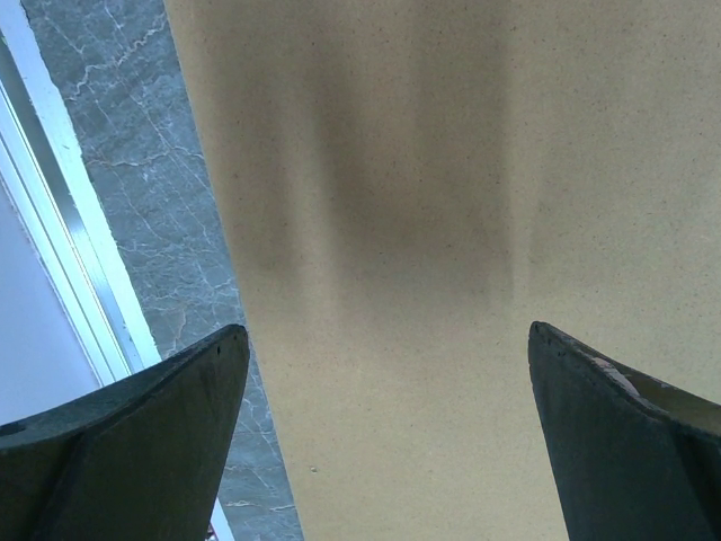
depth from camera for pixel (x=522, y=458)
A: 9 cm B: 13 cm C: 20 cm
C
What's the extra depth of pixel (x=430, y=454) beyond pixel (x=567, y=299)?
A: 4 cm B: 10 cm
A
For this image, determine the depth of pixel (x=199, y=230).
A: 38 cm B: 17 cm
B
